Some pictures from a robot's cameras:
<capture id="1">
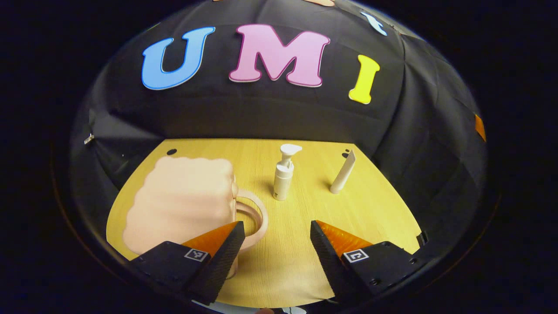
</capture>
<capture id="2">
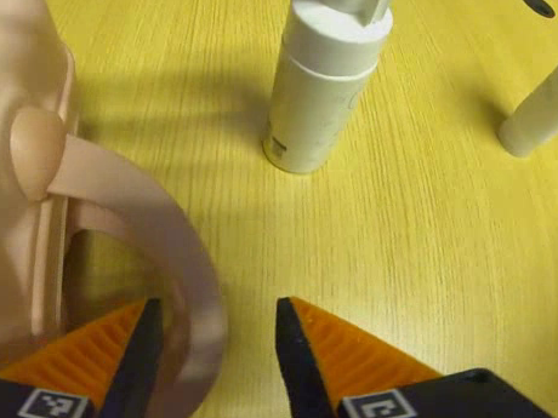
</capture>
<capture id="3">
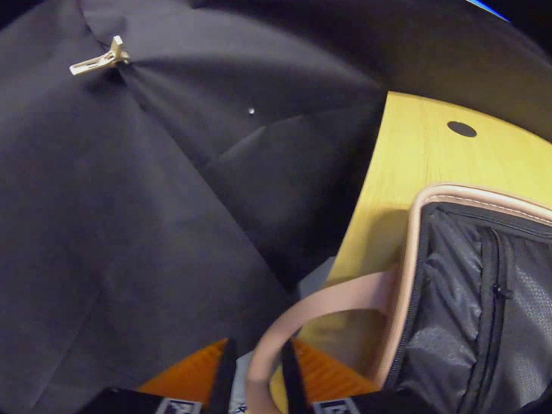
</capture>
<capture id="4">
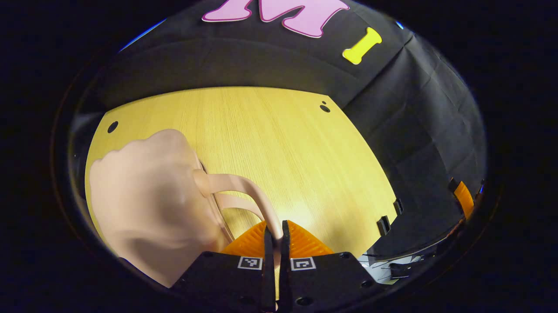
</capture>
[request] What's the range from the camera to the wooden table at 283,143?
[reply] 392mm
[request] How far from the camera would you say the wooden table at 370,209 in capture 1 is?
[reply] 380mm
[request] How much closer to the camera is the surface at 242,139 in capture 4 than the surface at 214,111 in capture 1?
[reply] 155mm
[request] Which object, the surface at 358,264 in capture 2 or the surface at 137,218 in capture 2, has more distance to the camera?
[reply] the surface at 358,264 in capture 2
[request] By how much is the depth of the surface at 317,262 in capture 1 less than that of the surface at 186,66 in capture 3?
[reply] 83mm
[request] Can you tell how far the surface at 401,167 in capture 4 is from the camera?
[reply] 674mm
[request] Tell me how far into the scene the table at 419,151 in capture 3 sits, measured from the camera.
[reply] 258mm
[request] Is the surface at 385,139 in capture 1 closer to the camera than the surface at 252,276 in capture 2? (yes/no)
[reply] no
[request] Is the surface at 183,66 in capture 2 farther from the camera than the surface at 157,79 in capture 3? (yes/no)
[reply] no
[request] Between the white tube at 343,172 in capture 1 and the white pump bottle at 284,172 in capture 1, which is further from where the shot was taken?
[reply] the white tube
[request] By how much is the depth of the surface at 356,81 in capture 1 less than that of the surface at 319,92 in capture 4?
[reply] 159mm
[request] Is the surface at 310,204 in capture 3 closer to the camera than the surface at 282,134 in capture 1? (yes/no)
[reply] yes
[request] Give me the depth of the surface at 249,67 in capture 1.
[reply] 384mm
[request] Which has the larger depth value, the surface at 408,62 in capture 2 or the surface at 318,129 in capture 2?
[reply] the surface at 408,62 in capture 2
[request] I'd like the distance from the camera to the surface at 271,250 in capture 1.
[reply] 259mm
